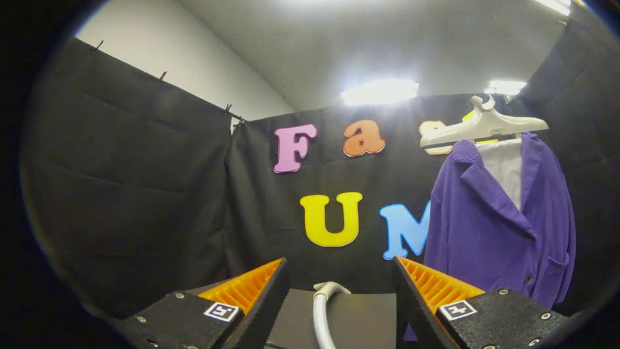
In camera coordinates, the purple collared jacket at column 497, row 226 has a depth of 31.8 centimetres.
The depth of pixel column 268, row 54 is 206.4 centimetres.
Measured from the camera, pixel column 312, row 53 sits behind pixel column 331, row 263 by 106.4 centimetres.
